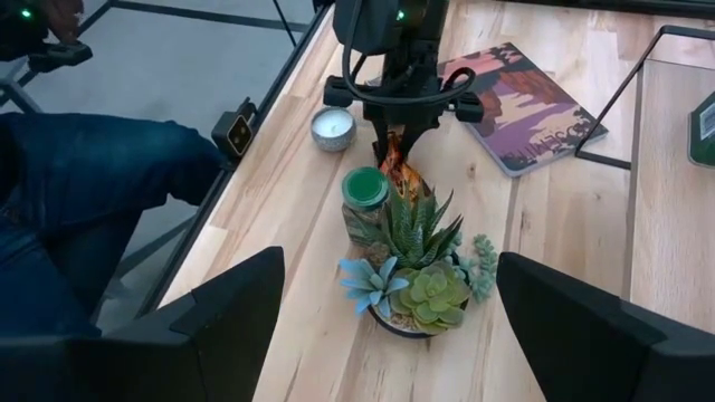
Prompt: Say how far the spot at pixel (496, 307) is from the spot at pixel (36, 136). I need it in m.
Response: They're about 0.780 m apart.

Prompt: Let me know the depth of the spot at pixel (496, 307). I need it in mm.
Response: 380 mm or so.

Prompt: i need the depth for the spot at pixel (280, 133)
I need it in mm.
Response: Depth: 528 mm.

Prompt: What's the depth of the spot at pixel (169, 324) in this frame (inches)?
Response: 2.4 in.

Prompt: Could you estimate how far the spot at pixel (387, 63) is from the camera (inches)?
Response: Depth: 15.2 in.

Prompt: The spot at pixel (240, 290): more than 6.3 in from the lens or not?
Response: No.

